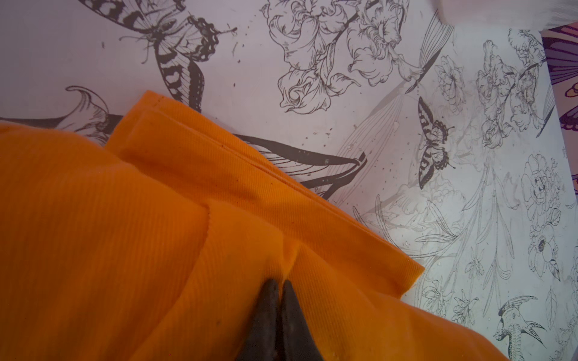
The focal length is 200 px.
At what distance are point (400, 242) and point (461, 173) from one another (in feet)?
0.398

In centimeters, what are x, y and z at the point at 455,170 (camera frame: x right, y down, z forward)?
(20.0, -0.7, 22.9)

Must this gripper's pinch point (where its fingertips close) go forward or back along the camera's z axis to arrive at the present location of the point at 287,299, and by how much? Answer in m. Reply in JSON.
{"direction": "back", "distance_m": 0.017}

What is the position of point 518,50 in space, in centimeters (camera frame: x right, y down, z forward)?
(35.5, -17.5, 30.1)

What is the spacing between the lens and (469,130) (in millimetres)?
243

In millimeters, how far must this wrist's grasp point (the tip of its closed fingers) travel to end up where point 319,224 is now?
61

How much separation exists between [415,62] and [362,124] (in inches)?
3.98

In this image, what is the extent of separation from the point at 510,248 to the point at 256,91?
0.376 metres

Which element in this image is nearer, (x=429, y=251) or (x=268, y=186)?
(x=268, y=186)

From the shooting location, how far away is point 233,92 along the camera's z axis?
0.440ft

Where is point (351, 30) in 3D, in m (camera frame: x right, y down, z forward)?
(0.062, -0.119, 0.176)

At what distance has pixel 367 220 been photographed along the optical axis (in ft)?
0.576

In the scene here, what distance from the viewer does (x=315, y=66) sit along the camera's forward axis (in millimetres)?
160

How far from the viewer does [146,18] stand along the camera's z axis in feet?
0.381

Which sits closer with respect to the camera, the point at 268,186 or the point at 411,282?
the point at 268,186

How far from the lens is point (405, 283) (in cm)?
17.3

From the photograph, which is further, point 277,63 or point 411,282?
point 411,282

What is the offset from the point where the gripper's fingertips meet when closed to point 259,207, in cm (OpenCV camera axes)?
(-1.3, -3.2, 3.5)

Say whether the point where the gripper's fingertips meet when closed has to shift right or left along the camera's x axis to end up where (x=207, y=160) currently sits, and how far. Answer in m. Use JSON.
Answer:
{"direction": "left", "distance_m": 0.041}

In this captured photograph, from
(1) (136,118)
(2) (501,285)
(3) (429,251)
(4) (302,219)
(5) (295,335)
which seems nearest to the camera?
(5) (295,335)

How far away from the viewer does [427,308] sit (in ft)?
0.658

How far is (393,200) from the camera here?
18.8 centimetres

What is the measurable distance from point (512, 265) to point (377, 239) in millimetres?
263

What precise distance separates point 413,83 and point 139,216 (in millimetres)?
252

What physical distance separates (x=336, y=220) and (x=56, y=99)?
17.3 cm

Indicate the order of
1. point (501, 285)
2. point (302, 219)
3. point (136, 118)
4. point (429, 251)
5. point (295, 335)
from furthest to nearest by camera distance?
point (501, 285), point (429, 251), point (302, 219), point (136, 118), point (295, 335)

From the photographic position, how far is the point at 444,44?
0.228m
